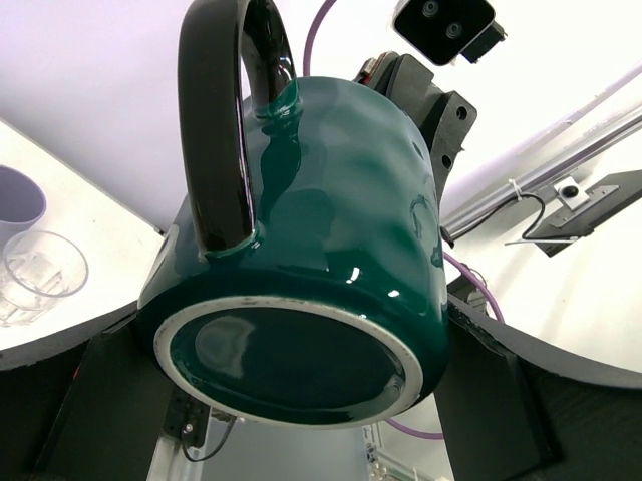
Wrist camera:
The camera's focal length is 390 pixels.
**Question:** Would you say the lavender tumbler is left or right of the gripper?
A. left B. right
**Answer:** A. left

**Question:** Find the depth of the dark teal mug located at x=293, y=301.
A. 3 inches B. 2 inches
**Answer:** A. 3 inches

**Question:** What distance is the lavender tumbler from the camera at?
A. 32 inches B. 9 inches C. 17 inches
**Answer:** C. 17 inches

